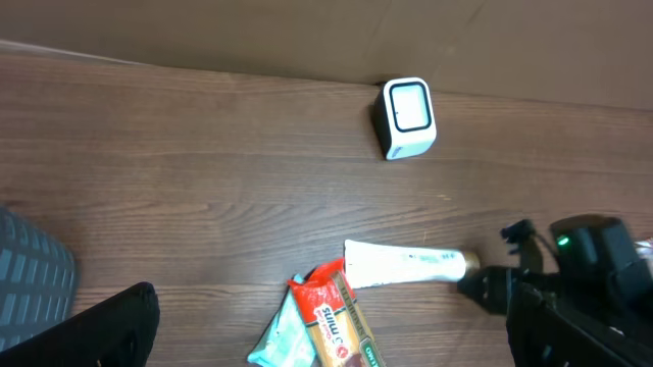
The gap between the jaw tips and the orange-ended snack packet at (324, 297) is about 38.4 cm.
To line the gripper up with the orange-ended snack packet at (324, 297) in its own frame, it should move 0.5 cm left and 27.0 cm down.
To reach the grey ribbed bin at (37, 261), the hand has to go left.
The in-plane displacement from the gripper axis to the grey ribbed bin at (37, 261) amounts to 31.3 cm left and 15.7 cm down.
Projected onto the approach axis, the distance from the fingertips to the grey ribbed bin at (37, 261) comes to 20.8 cm.
